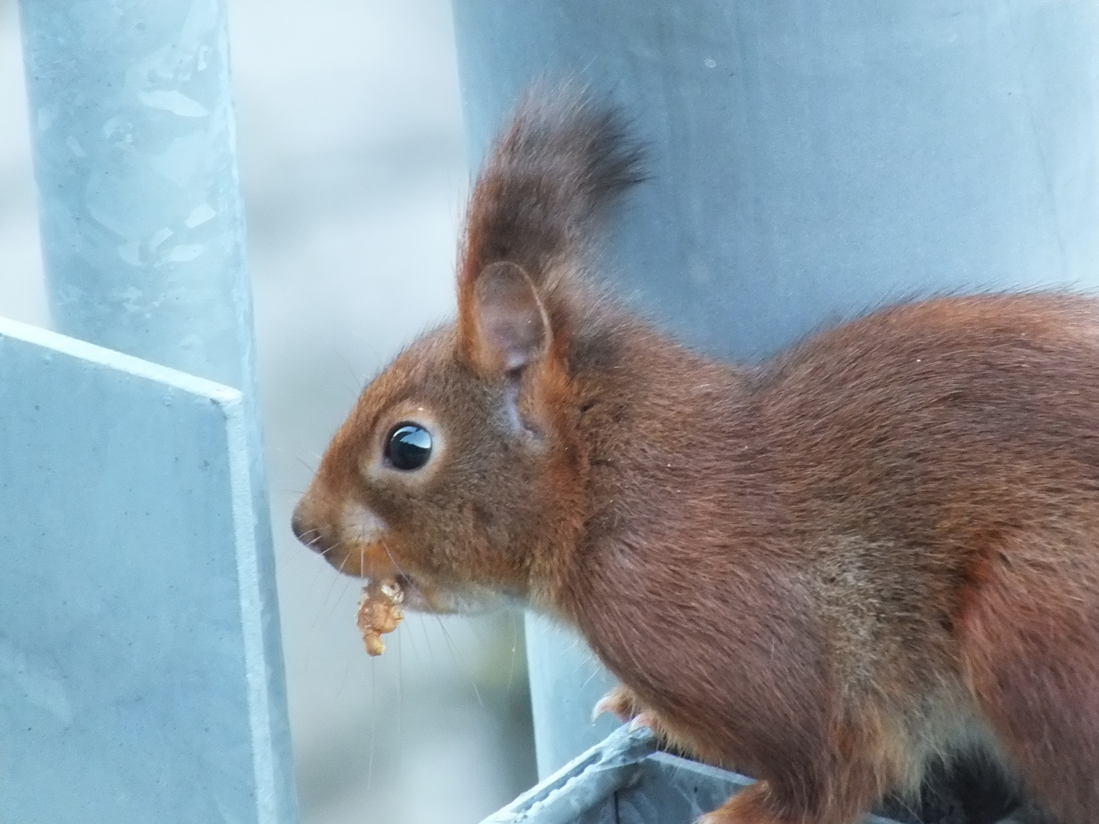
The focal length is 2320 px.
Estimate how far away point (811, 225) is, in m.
0.415
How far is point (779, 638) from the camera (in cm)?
39.6
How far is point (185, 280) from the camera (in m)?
0.357
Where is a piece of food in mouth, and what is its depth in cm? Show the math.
Position in the image: (379, 613)
Edges: (369, 654), (387, 581)
Span in pixels = sqrt((387 - 369)^2 + (654 - 581)^2) = 75 px
True span: about 1.4 cm
Depth = focal length * true span / span in pixels = 2320 * 1.4 / 75 = 43.3 cm
